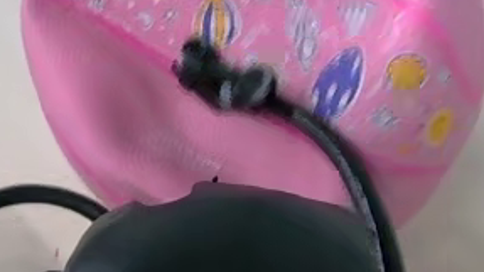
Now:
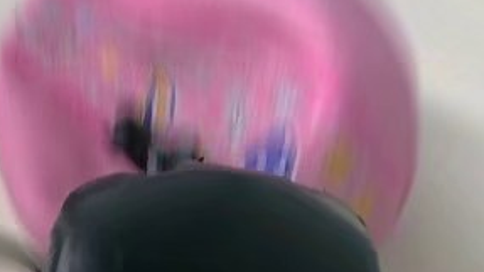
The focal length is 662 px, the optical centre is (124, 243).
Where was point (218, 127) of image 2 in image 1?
[284, 51]
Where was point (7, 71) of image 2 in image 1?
[41, 14]
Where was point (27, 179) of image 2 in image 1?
[77, 128]
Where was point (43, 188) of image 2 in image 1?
[95, 135]
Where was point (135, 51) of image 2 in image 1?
out of view
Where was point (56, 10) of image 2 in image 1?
out of view
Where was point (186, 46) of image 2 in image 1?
out of view
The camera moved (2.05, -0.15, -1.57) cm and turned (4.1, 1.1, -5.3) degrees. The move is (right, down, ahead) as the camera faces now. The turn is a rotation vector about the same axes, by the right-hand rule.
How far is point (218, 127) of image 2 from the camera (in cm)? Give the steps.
Same point in image 1: (284, 51)
Lens distortion: small
With the camera's turn undone = (284, 51) rotated by (-4.1, -1.1, 5.3) degrees = (283, 117)
Shift in x = 283 - 218 = 65 px
Pixels from centre = 283 - 124 = 159 px
Depth = (focal length · move right - pixels from centre · move ahead) / shift = (662 · 2.05 - 159 · (-1.57)) / 65 = (1357.1 - (-249.63)) / 65 = 1606.73 / 65 = 24.7 cm
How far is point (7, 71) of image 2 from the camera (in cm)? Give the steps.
Same point in image 1: (41, 14)
Lens distortion: small
With the camera's turn undone = (41, 14) rotated by (-4.1, -1.1, 5.3) degrees = (49, 58)
Shift in x = 49 - 7 = 42 px
Pixels from centre = 49 - 124 = -75 px
Depth = (focal length · move right - pixels from centre · move ahead) / shift = (662 · 2.05 - (-75) · (-1.57)) / 42 = (1357.1 - 117.75) / 42 = 1239.35 / 42 = 29.5 cm
